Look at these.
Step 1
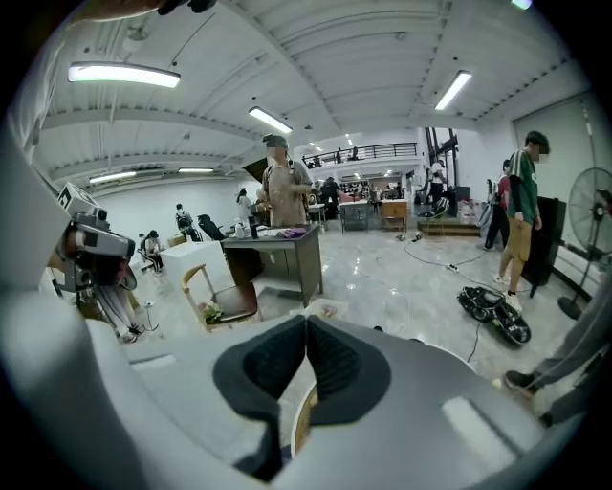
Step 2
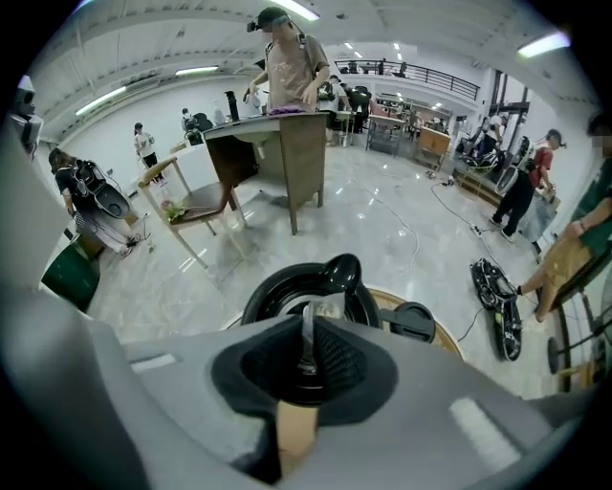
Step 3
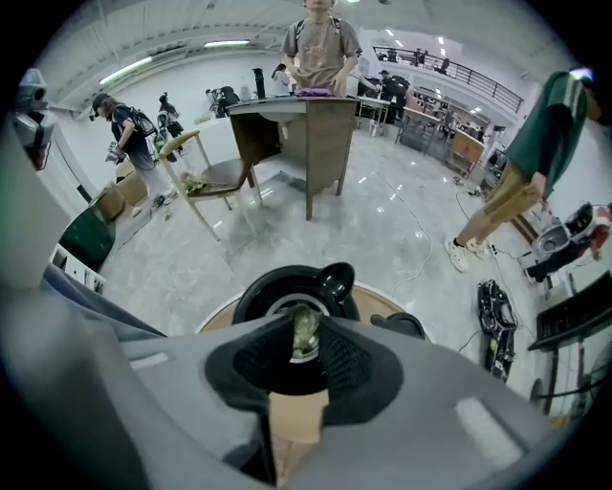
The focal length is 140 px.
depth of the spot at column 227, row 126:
1.6 m
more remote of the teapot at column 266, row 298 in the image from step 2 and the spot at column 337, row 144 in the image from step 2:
The spot at column 337, row 144 in the image from step 2
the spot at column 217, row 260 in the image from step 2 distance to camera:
1.0 m
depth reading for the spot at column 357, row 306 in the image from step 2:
0.1 m
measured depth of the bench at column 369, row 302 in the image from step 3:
0.3 m
